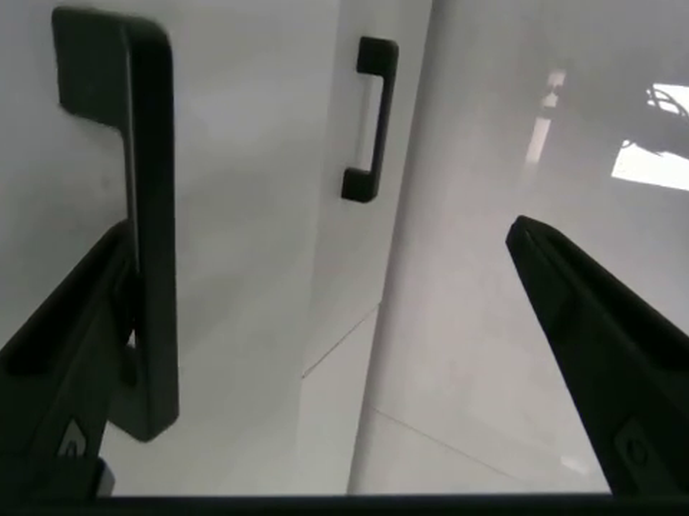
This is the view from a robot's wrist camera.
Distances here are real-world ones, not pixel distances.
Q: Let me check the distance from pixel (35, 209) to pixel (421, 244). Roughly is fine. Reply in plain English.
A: I'd say 19 inches.
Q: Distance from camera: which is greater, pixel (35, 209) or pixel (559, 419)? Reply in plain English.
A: pixel (559, 419)
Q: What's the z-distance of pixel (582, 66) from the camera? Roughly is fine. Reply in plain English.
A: I'd say 17 inches.
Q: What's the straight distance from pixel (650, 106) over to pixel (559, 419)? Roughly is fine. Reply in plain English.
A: Roughly 13 inches.
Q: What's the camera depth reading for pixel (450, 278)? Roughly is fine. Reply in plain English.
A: The camera is 22 inches from pixel (450, 278).
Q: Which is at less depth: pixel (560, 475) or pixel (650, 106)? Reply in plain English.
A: That would be pixel (650, 106).
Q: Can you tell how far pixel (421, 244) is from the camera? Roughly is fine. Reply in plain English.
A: Depth: 22 inches.
